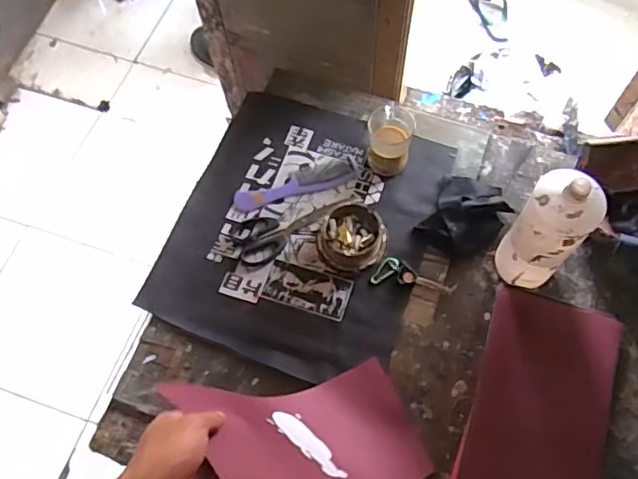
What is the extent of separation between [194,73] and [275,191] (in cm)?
108.2

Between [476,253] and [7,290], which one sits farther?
[7,290]

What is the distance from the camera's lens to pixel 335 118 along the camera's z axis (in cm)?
94.5

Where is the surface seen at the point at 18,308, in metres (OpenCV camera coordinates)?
(-0.787, 0.182, 1.551)

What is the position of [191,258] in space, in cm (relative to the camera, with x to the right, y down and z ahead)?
(-18.5, 2.7, 84.5)

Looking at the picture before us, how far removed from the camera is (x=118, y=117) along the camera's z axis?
175.6 cm

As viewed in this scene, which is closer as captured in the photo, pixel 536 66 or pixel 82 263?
pixel 536 66

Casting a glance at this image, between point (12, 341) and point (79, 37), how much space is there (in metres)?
0.959

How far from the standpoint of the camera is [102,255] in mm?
1603

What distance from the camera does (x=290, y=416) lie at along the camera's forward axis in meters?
0.672

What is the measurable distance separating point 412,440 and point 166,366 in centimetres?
34.7

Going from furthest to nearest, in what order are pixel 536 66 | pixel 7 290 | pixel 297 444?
pixel 7 290 > pixel 536 66 > pixel 297 444

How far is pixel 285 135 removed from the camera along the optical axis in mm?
921

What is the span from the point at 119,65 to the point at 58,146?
1.056ft

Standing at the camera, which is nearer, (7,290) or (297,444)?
(297,444)

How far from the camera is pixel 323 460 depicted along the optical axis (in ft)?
2.046

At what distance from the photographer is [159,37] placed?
1.844 metres

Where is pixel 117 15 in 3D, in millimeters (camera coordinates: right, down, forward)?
(-648, -721, 1881)

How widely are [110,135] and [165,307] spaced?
3.501 feet

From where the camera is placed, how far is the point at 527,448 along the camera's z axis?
2.164 ft

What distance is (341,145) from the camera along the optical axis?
0.913 metres

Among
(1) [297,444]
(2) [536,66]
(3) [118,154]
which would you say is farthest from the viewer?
(3) [118,154]

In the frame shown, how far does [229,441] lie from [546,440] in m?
0.373
